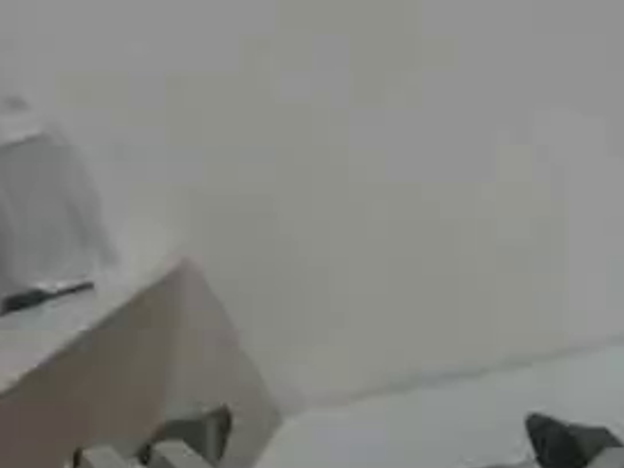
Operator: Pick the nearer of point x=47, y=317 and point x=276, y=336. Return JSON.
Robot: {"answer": "point x=47, y=317"}
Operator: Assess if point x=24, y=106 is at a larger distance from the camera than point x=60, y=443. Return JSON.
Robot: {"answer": false}
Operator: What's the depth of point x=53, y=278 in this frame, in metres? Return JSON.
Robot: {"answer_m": 0.833}
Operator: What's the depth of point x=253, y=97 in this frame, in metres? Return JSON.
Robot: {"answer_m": 0.772}
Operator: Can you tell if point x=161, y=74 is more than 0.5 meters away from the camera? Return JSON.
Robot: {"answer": true}
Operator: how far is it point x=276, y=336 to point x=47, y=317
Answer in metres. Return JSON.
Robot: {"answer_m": 0.243}
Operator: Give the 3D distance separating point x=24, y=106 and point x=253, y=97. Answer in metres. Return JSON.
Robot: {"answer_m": 0.254}
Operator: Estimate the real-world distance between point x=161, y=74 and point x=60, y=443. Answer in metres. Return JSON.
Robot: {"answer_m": 0.486}
